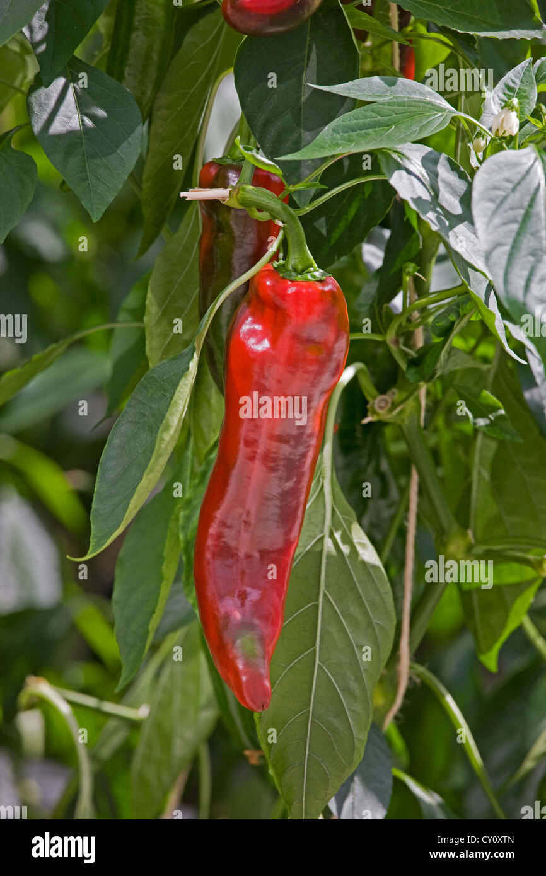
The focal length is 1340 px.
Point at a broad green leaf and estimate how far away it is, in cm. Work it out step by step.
Pixel: (325, 655)
Edge pixels: (307, 818), (333, 476)
Size in the image = √((333 − 307)² + (818 − 476)²) = 343 px
Real size ≈ 13.1 cm
Depth = focal length × real size ÷ size in the image = 1340 × 13.1 ÷ 343 = 51.2 cm
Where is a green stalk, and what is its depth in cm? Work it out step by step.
Pixel: (458, 726)
Edge pixels: (417, 663), (505, 817)
Size in the image = √((505 − 417)² + (817 − 663)²) = 177 px
Real size ≈ 8.1 cm
Depth = focal length × real size ÷ size in the image = 1340 × 8.1 ÷ 177 = 61.3 cm
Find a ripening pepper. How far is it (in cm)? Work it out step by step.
Pixel: (264, 464)
Edge pixels: (236, 694), (289, 229)
Size in the image = √((289 − 236)² + (694 − 229)²) = 468 px
Real size ≈ 16.2 cm
Depth = focal length × real size ÷ size in the image = 1340 × 16.2 ÷ 468 = 46.4 cm
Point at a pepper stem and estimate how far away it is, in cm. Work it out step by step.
Pixel: (292, 230)
Edge pixels: (247, 186), (317, 278)
Size in the image = √((317 − 247)² + (278 − 186)²) = 116 px
Real size ≈ 3.9 cm
Depth = focal length × real size ÷ size in the image = 1340 × 3.9 ÷ 116 = 45.1 cm
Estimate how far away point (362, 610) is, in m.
0.522
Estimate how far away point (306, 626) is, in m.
0.513
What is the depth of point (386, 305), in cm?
56.3
